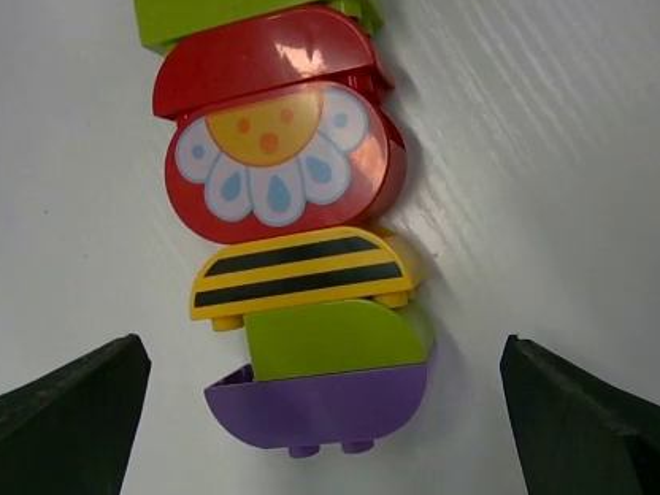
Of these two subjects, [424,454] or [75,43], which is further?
[75,43]

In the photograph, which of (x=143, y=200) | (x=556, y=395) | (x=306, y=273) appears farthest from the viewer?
(x=143, y=200)

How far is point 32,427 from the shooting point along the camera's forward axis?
99 millimetres

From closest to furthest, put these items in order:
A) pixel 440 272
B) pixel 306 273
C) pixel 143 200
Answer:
1. pixel 306 273
2. pixel 440 272
3. pixel 143 200

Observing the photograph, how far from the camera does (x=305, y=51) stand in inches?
6.35

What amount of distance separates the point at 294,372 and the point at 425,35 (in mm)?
103

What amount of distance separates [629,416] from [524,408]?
41 mm

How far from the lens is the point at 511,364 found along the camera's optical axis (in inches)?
5.65

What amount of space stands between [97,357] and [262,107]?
7.5 centimetres

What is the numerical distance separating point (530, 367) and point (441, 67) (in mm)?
95

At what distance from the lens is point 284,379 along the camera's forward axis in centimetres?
16.8

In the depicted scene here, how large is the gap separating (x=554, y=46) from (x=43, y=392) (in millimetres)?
153

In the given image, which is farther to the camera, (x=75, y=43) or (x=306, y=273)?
(x=75, y=43)

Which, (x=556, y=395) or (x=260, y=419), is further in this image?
(x=260, y=419)

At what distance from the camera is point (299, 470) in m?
0.200

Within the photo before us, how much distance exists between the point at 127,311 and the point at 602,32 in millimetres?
171

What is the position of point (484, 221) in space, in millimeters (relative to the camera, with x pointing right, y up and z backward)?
(45, 7, -181)

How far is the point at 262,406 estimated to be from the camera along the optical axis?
170mm

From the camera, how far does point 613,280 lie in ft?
0.564

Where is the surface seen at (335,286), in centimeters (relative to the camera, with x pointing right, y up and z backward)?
(0.2, -1.0, -16.2)

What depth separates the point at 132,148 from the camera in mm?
210

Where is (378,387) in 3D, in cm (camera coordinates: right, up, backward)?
(1.3, -3.7, -16.1)

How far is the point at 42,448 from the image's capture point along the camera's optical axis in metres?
0.102
